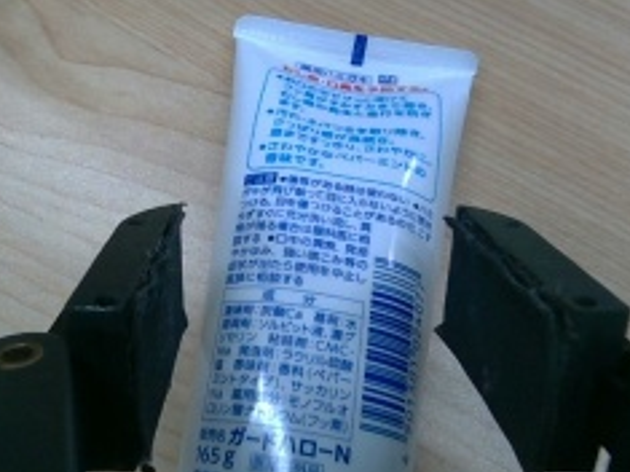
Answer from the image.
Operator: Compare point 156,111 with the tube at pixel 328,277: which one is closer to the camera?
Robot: That's the tube at pixel 328,277.
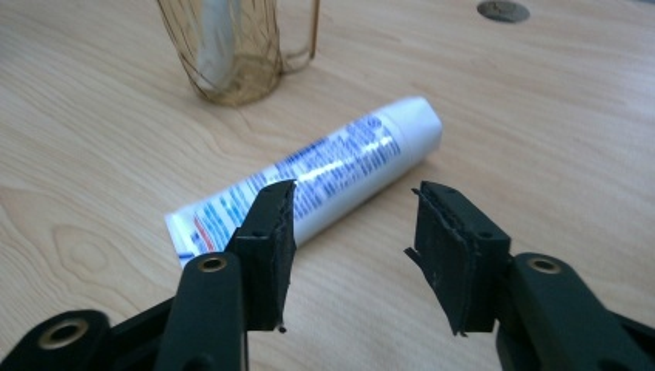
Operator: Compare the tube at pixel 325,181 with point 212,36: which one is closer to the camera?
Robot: That's the tube at pixel 325,181.
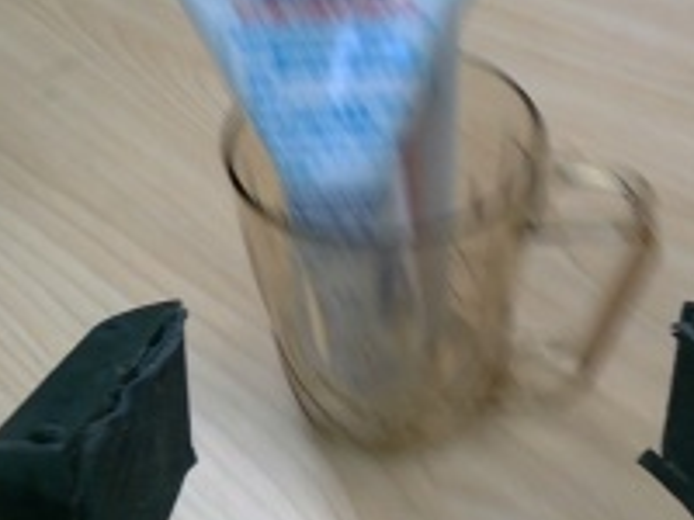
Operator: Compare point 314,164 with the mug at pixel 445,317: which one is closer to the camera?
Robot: That's point 314,164.
